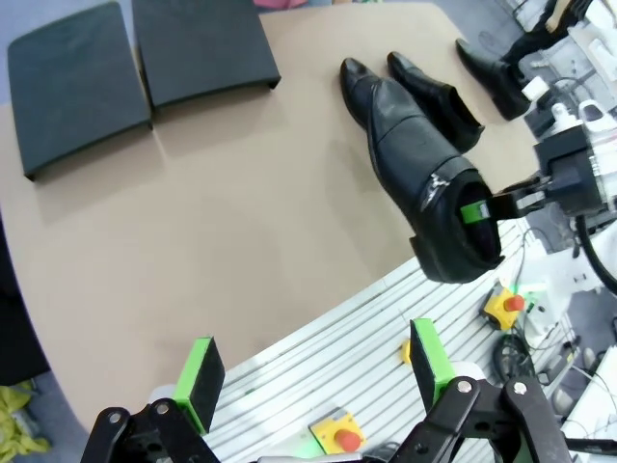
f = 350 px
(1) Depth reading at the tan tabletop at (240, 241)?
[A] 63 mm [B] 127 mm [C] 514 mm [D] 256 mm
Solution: [C]
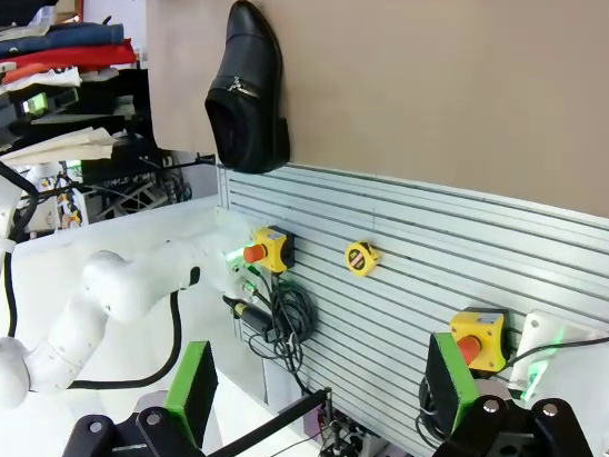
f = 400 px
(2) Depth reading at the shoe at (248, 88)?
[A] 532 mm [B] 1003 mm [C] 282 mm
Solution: [A]
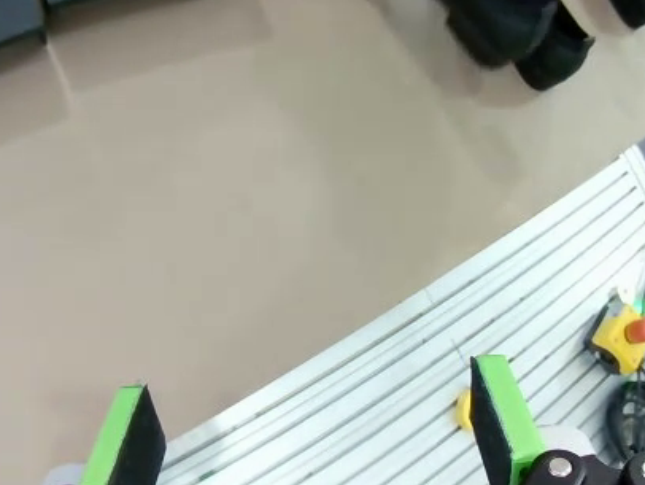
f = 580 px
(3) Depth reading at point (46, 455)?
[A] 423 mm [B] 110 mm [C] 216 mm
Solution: [A]
